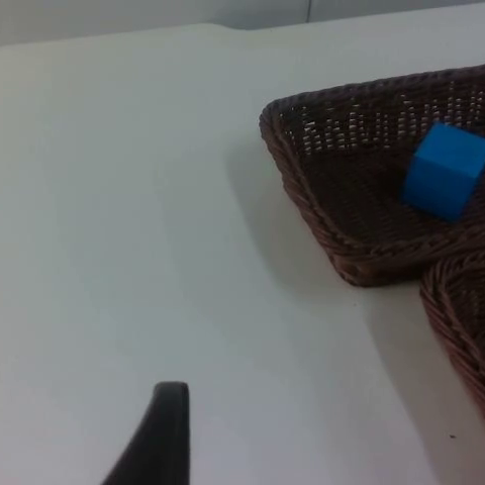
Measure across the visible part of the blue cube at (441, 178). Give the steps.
Real span ≈ 6.9 cm
Opposite edges: (427, 212), (462, 130)
Apparent span = sqrt((462 - 427)^2 + (212 - 130)^2) = 89 px
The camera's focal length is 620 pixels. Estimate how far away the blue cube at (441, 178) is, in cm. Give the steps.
Depth = focal length * real span / apparent span = 620 * 6.9 / 89 = 48.1 cm
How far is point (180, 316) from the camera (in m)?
0.474
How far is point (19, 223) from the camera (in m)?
0.543
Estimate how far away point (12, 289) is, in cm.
49.5
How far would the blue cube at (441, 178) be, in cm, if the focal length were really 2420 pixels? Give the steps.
Depth = focal length * real span / apparent span = 2420 * 6.9 / 89 = 187.6 cm
